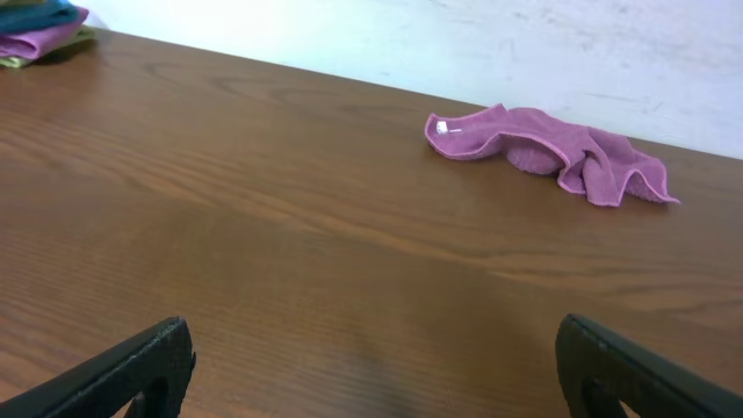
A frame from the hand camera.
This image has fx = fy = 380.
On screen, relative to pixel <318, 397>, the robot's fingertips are higher.
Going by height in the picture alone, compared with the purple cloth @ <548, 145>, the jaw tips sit lower.
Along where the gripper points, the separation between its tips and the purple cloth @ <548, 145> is 321 millimeters.
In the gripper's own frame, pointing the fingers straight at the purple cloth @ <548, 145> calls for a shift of 190 millimeters right and 35 millimeters down.
